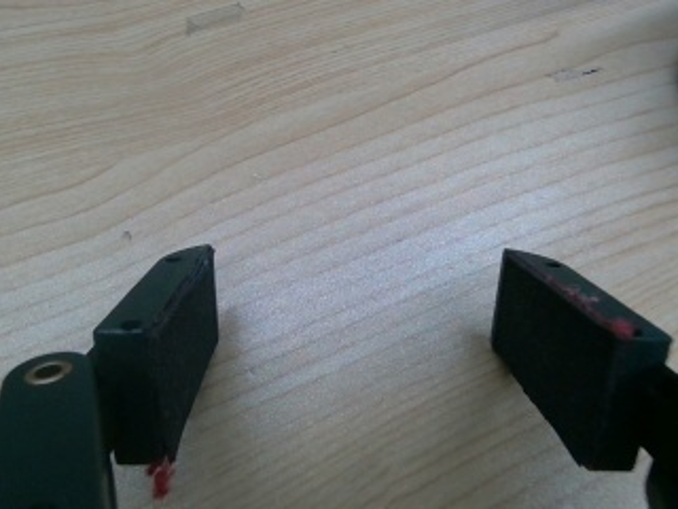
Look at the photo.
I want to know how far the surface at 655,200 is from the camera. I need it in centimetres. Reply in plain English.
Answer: The z-distance from the camera to the surface at 655,200 is 13.4 centimetres.
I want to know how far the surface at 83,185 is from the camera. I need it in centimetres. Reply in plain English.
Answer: The z-distance from the camera to the surface at 83,185 is 12.6 centimetres.
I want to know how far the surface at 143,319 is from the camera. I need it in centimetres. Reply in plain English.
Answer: The z-distance from the camera to the surface at 143,319 is 6.2 centimetres.
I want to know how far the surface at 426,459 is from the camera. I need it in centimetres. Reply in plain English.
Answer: The z-distance from the camera to the surface at 426,459 is 9.7 centimetres.
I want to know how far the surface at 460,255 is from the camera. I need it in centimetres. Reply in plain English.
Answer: The z-distance from the camera to the surface at 460,255 is 12.2 centimetres.
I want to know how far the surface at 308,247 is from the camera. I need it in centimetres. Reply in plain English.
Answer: The z-distance from the camera to the surface at 308,247 is 12.1 centimetres.
